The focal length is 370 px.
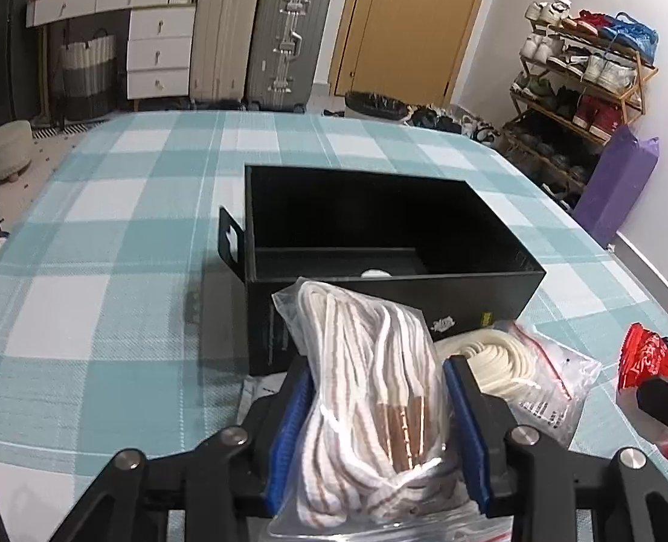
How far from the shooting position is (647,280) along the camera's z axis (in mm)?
1157

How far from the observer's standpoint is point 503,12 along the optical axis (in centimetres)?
185.7

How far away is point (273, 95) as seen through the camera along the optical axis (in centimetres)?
174.6

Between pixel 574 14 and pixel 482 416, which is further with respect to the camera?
pixel 574 14

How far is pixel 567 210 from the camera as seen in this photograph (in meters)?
1.366

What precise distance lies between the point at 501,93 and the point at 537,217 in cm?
206.6

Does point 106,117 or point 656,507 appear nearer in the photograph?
point 656,507

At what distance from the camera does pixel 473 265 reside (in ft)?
0.879

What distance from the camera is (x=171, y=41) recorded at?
4.730ft

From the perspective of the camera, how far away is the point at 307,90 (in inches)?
70.71

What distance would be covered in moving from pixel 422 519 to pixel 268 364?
5.19 inches

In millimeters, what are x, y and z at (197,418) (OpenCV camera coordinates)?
(-75, 78, 178)

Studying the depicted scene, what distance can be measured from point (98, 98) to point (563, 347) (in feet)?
7.050

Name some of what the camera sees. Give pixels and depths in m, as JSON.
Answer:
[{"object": "open black box", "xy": [384, 242], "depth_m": 0.311}, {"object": "packet", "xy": [647, 360], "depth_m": 0.124}]

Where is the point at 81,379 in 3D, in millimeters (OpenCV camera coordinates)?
(-152, 63, 175)

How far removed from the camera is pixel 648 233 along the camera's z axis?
45.07 inches

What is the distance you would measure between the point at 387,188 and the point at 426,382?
0.631 ft

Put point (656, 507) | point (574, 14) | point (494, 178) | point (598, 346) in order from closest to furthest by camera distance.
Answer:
point (656, 507) < point (598, 346) < point (494, 178) < point (574, 14)
